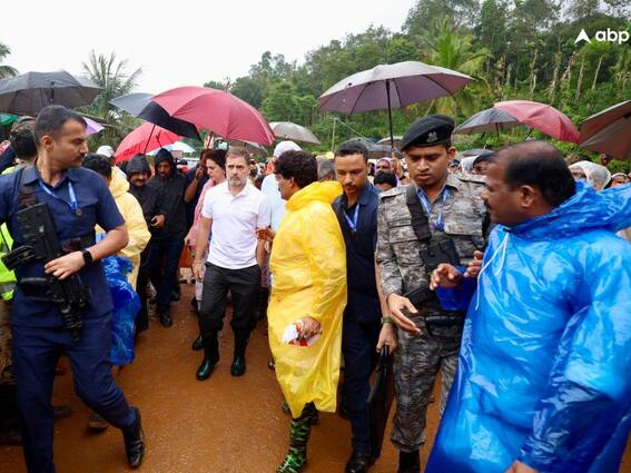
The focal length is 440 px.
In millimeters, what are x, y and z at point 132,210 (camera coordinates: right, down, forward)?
(-1605, -225, 3767)

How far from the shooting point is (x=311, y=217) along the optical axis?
281 centimetres

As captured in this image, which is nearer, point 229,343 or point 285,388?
point 285,388

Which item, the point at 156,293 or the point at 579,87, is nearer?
the point at 156,293

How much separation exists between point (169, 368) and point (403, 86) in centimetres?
388

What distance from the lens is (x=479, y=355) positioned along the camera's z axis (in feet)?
5.12

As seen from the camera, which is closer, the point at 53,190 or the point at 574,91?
the point at 53,190

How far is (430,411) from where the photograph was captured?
11.9 ft

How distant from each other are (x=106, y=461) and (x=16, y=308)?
1189mm

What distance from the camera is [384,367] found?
7.73 ft

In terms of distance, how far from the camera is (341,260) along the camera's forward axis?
2807 mm

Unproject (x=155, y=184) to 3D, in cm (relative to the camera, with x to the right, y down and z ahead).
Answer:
(-188, -61, 505)

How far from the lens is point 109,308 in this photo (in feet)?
8.26

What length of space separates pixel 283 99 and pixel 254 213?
36.6 metres

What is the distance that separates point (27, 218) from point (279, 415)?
2280 millimetres

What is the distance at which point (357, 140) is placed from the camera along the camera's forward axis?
3.10 meters

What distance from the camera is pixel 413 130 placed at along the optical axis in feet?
7.64

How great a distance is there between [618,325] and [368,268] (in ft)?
5.64

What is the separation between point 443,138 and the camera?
2.34 meters

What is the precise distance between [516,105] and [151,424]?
588 centimetres

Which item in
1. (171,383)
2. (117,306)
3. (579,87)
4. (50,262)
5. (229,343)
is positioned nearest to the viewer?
(50,262)

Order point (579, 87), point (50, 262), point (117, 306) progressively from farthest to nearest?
point (579, 87) → point (117, 306) → point (50, 262)

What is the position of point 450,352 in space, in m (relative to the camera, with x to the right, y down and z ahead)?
(0.70, 0.60, 2.38)
